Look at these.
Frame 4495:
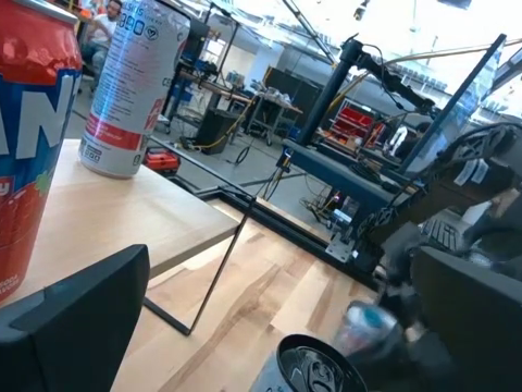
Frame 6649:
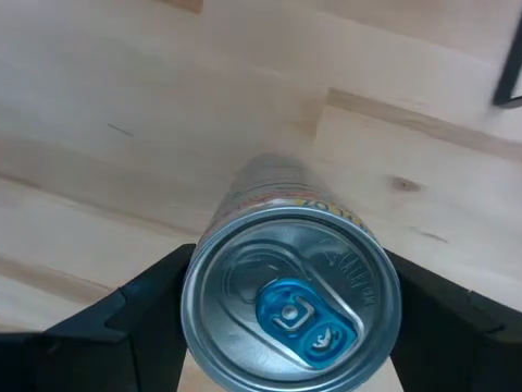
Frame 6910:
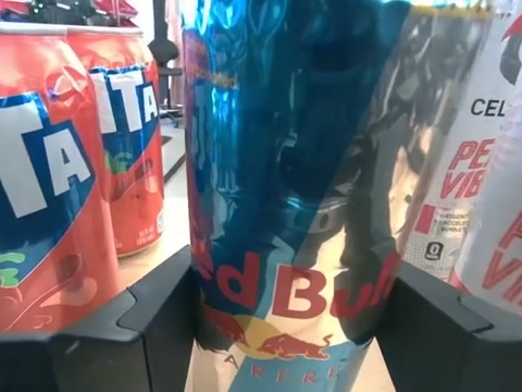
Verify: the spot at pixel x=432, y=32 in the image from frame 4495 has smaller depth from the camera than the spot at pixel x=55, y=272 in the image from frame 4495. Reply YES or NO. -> NO
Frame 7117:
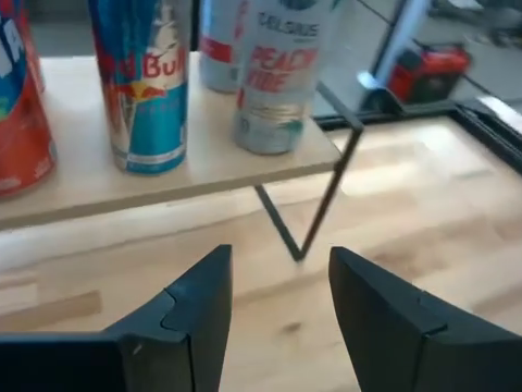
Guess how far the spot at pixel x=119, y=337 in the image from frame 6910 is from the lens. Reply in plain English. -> The scene depth at the spot at pixel x=119, y=337 in the image from frame 6910 is 0.05m.
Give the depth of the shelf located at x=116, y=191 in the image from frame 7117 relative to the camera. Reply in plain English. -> Seen from the camera, the shelf located at x=116, y=191 in the image from frame 7117 lies at a depth of 0.23m.
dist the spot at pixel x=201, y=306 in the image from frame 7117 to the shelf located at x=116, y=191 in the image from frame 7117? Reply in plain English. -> The real-world distance between the spot at pixel x=201, y=306 in the image from frame 7117 and the shelf located at x=116, y=191 in the image from frame 7117 is approximately 0.19m.
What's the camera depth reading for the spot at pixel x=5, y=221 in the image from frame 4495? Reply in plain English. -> Along the camera's viewing axis, the spot at pixel x=5, y=221 in the image from frame 4495 is 0.13m out.
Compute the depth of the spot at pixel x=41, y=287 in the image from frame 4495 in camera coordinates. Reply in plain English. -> Along the camera's viewing axis, the spot at pixel x=41, y=287 in the image from frame 4495 is 0.17m out.
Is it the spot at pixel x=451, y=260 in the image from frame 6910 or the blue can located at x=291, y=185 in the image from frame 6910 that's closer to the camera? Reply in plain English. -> Of the spot at pixel x=451, y=260 in the image from frame 6910 and the blue can located at x=291, y=185 in the image from frame 6910, the camera is closer to the blue can located at x=291, y=185 in the image from frame 6910.
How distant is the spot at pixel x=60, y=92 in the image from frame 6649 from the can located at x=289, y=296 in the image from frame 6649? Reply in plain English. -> The direct distance between the can located at x=289, y=296 in the image from frame 6649 and the spot at pixel x=60, y=92 in the image from frame 6649 works out to 0.23m.
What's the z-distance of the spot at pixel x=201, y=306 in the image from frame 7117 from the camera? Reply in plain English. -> The depth of the spot at pixel x=201, y=306 in the image from frame 7117 is 0.07m.
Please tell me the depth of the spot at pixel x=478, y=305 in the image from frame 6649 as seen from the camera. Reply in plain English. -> The camera's distance to the spot at pixel x=478, y=305 in the image from frame 6649 comes out to 0.07m.
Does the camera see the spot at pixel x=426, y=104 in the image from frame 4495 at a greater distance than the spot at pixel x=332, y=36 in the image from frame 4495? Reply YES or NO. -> NO
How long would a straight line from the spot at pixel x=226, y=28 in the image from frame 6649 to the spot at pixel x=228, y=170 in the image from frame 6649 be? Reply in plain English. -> distance from the spot at pixel x=226, y=28 in the image from frame 6649 to the spot at pixel x=228, y=170 in the image from frame 6649 is roughly 0.09m
